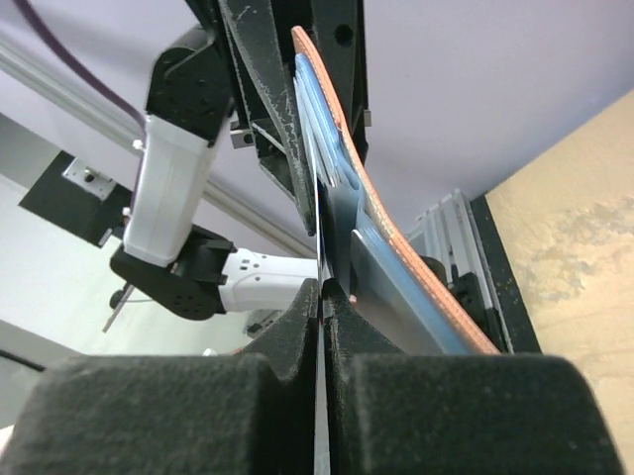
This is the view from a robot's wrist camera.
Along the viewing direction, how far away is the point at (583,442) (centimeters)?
3.0 cm
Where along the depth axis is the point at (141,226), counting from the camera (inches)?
15.3 in
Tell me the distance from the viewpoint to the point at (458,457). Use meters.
0.029 m
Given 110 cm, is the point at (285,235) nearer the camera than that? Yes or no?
Yes
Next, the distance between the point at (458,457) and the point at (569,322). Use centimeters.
46.7 cm
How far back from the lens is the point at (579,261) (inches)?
17.4 in
